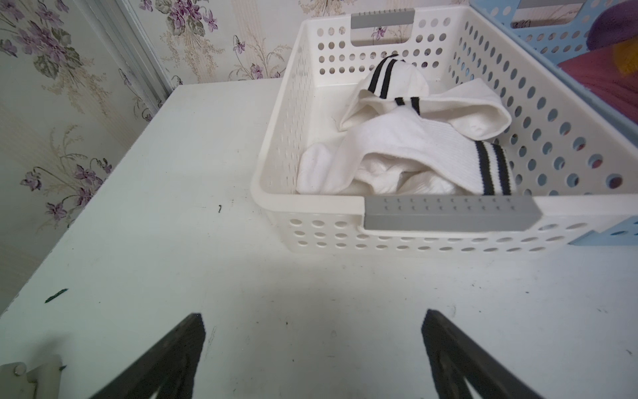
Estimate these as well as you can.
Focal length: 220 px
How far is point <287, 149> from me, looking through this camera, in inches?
About 7.6 inches

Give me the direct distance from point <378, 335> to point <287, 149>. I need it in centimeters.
About 14.9 centimeters

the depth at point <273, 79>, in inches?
About 15.1 inches

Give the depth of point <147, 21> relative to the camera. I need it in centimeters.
About 36.1 centimeters

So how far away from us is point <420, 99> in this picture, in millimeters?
About 194 millimeters

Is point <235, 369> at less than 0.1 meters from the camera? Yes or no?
No

